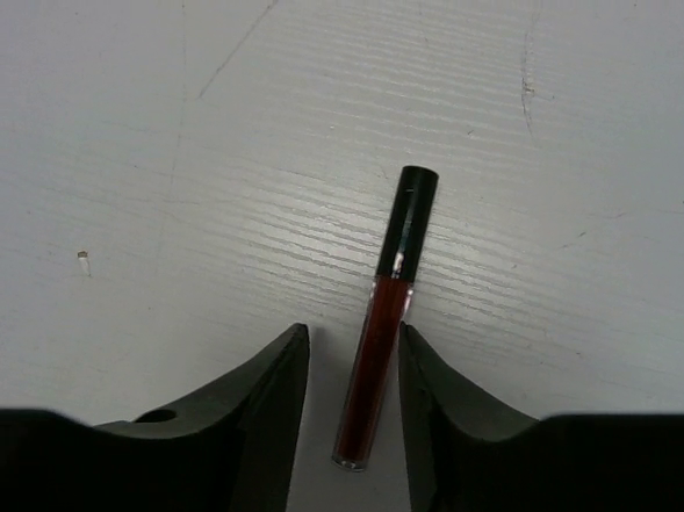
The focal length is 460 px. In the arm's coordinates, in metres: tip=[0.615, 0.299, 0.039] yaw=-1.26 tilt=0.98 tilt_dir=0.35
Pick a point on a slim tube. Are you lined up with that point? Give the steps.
Slim tube: pixel (390, 295)
Where the gripper would land if lowered straight down: (355, 335)
Offset right in the image ≈ 0.012 m
Offset up in the image ≈ 0.013 m
Image right, in the arm's axes = (cos(yaw), sin(yaw)) = (cos(-1.26), sin(-1.26)) = (0.306, -0.952)
Image up, in the arm's axes = (-sin(yaw), cos(yaw)) = (0.952, 0.306)
Move = offset right × image right + offset up × image up = 0.012 × (0.306, -0.952) + 0.013 × (0.952, 0.306) = (0.016, -0.007) m
Target = tip + move = (0.615, 0.299) + (0.016, -0.007) = (0.631, 0.292) m
Distance to move = √(0.016² + (-0.007)²) = 0.017 m
Lined up (within 0.02 m)? 0.017 < 0.02, so yes
